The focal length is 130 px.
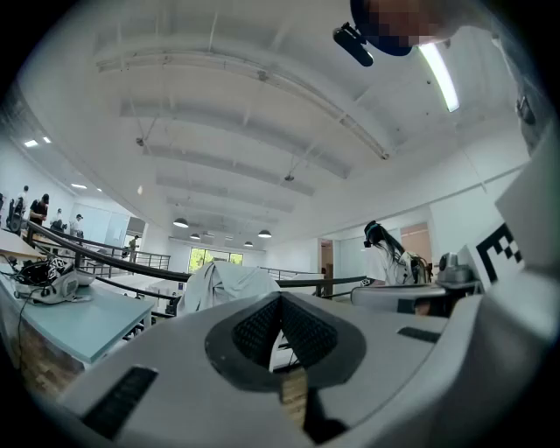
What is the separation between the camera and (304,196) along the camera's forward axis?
197.26 inches

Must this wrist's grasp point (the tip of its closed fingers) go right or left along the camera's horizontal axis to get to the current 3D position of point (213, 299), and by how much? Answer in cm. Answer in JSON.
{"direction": "left", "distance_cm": 25.2}

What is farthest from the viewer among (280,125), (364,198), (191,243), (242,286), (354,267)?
(191,243)

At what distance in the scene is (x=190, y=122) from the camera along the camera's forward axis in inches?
76.48

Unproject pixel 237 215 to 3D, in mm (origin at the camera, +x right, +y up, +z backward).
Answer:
(-1976, 440, -6192)

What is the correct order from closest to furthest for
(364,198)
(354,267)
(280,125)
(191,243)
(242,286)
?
1. (242,286)
2. (280,125)
3. (364,198)
4. (354,267)
5. (191,243)

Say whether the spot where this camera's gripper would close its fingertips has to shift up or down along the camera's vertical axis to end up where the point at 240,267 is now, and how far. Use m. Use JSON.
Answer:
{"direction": "down", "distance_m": 0.121}

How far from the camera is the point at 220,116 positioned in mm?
2099

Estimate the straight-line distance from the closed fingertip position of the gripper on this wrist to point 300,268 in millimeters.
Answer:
5847

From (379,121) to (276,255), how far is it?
23.424ft

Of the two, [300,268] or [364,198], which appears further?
[300,268]

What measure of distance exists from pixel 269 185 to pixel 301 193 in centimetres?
124.9

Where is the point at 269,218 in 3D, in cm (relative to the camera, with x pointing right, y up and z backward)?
(-48.6, 33.6, -680.1)

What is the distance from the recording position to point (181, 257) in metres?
6.42

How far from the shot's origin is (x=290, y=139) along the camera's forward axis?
2623 mm

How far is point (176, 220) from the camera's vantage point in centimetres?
393.9

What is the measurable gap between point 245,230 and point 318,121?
22.138 ft

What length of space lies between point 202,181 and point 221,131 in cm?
246.1

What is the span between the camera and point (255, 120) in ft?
7.24

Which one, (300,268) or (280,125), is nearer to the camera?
(280,125)

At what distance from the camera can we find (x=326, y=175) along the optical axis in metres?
3.75

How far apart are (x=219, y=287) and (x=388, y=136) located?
3.35 m

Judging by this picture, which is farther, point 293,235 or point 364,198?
point 293,235

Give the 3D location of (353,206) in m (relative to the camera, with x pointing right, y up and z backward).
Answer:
(1.964, 0.470, -3.168)

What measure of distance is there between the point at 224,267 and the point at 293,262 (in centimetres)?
594.2

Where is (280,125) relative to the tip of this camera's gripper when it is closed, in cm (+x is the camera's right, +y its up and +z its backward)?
(3.4, 207.5, -218.9)

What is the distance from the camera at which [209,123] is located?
2083 millimetres
